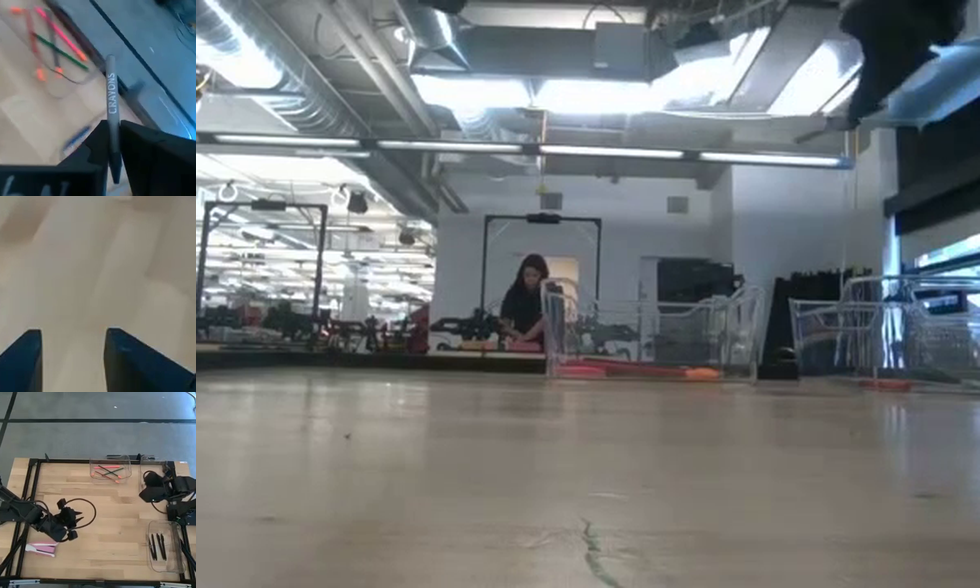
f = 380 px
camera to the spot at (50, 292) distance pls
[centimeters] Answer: 41 cm
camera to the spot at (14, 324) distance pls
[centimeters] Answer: 38 cm
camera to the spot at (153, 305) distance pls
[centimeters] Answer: 40 cm
